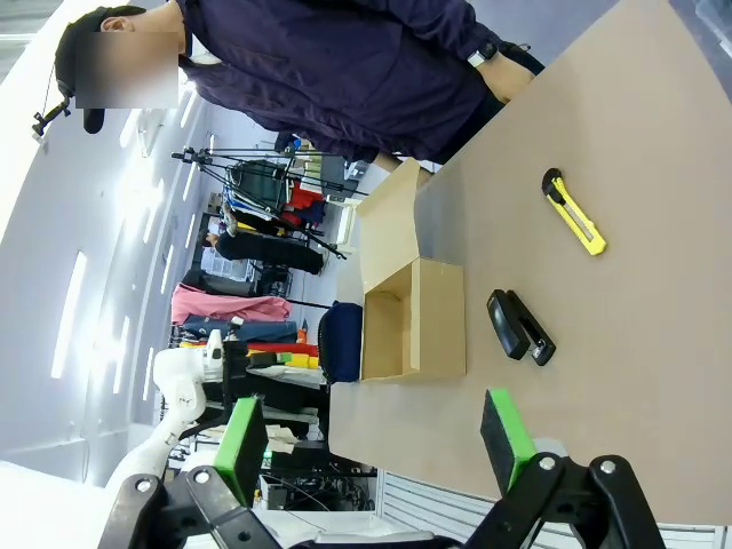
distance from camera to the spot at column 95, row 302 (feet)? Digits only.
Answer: 12.3
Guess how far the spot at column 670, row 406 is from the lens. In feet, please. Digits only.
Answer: 1.0
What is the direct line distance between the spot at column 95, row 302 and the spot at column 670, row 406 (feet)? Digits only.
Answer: 15.3
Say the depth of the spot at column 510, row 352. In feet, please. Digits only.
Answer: 1.6
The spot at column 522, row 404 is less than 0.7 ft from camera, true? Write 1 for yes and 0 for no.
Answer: 0
